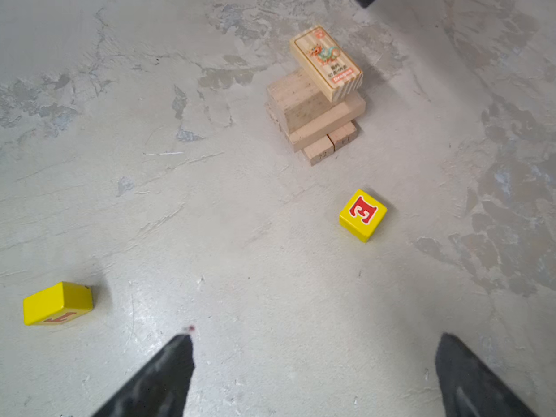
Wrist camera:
Q1. Suppose the picture is rotated 270 degrees clockwise. Is the lettered yellow cube at pixel (363, 214) then in the bottom or top half?
A1. top

Q2. To crop this photo so the yellow block at pixel (61, 302) is cut out but the lettered yellow cube at pixel (363, 214) stays in, which side should be trimmed: left or right?
A2. left

